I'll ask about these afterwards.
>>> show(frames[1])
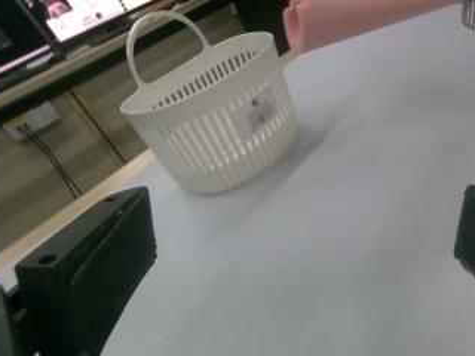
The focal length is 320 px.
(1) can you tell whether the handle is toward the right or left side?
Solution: Left.
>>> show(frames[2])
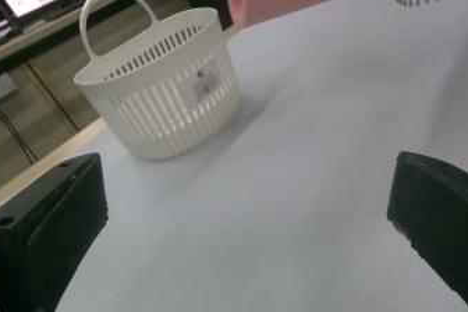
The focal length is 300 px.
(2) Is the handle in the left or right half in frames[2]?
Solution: Left.
